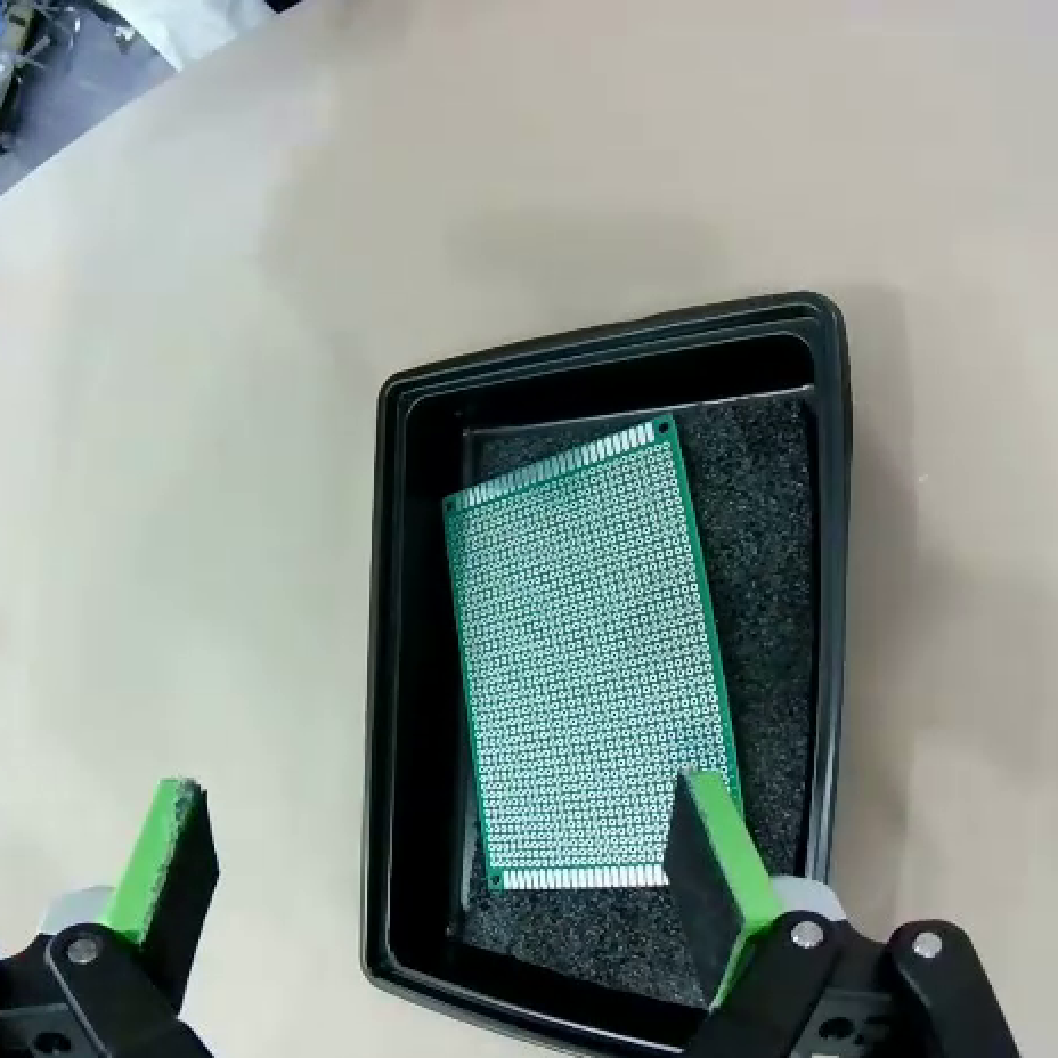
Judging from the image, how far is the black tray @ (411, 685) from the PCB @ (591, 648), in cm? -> About 5.5cm.
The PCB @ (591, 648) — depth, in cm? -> 21.2cm.
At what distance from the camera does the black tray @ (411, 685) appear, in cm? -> The black tray @ (411, 685) sits about 23.7cm away.
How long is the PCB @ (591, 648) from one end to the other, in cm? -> close to 11.9cm
